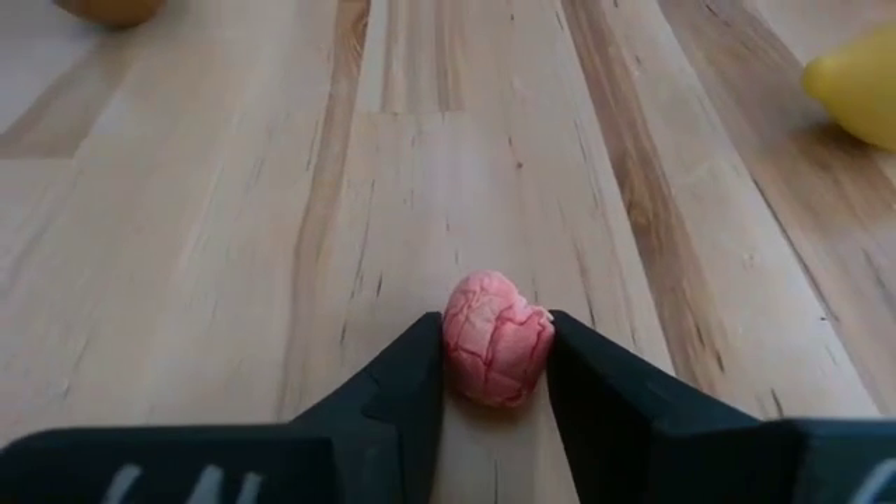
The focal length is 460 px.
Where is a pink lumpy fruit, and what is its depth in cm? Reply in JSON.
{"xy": [496, 328], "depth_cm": 9.4}
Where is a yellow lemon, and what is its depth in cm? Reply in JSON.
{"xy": [850, 76], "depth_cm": 14.3}
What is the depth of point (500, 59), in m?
0.191
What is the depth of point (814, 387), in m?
0.110
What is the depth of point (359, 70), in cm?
18.8
